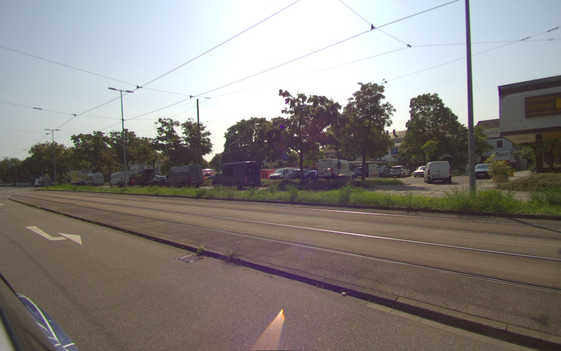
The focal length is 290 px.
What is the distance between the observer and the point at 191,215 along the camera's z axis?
467 inches

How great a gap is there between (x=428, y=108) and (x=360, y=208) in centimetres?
4843

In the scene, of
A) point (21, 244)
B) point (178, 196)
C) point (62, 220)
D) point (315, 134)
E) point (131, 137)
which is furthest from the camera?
point (131, 137)

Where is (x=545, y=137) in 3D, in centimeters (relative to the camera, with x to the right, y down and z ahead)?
(2003, -264, 2167)

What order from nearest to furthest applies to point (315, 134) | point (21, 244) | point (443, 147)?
point (21, 244) → point (315, 134) → point (443, 147)

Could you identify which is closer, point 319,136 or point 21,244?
point 21,244

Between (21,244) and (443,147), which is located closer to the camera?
(21,244)

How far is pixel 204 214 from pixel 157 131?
3222cm

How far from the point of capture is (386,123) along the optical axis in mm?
27083

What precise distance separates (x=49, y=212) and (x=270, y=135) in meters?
18.2

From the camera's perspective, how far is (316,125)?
2477cm

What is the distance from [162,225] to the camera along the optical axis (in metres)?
9.84

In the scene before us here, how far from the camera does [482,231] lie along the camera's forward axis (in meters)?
6.73

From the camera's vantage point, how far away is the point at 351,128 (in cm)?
2543

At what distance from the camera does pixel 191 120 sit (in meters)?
41.3

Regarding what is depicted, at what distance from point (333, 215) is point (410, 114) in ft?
157

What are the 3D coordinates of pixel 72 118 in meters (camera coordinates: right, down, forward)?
(-13.09, -3.53, 18.73)

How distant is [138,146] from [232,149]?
22.1 meters

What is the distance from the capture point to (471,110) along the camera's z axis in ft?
30.7

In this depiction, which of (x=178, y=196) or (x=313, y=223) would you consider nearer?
(x=313, y=223)

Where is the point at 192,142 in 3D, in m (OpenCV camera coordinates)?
(-11.19, -4.16, 39.00)

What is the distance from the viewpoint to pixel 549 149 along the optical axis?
18.4 metres

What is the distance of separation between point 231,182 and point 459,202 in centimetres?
2201
